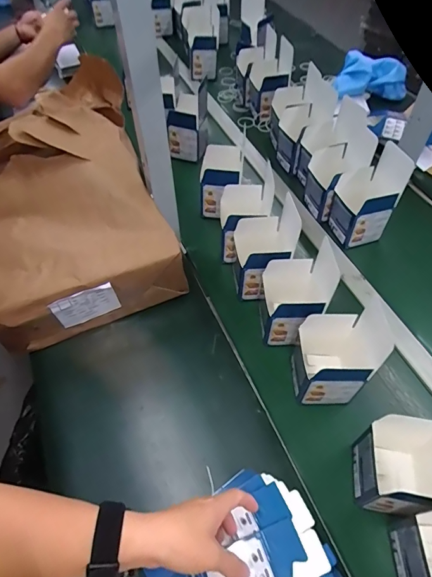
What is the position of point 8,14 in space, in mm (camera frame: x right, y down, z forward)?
(-685, -905, 1256)

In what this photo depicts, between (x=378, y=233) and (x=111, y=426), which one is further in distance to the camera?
(x=378, y=233)

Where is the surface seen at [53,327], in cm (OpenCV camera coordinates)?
(-25.9, 6.2, 60.6)

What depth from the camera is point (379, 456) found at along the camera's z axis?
522 millimetres

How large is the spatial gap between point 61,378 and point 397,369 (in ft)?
1.768

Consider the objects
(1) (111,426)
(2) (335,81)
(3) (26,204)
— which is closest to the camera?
(1) (111,426)

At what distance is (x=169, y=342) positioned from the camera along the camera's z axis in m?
0.659

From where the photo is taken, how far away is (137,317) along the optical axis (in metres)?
0.676

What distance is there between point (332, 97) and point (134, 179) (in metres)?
0.439

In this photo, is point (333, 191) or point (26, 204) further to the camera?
point (333, 191)

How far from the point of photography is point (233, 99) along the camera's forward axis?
1042 mm

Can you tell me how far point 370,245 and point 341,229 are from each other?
0.221 ft

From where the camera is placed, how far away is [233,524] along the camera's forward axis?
435 millimetres

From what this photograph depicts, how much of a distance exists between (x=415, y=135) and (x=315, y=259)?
0.436 m

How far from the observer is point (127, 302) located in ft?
2.077

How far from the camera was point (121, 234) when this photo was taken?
633mm

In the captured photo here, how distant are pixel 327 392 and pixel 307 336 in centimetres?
8.4

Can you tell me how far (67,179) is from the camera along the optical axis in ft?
2.122

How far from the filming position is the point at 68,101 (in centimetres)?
73.3

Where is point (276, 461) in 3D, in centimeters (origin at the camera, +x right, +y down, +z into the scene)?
(8.4, 24.1, 52.9)

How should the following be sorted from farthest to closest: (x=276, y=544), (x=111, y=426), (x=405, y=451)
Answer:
(x=111, y=426), (x=405, y=451), (x=276, y=544)

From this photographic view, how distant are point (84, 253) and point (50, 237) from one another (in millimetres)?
66

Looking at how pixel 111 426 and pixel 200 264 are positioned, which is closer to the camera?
pixel 111 426
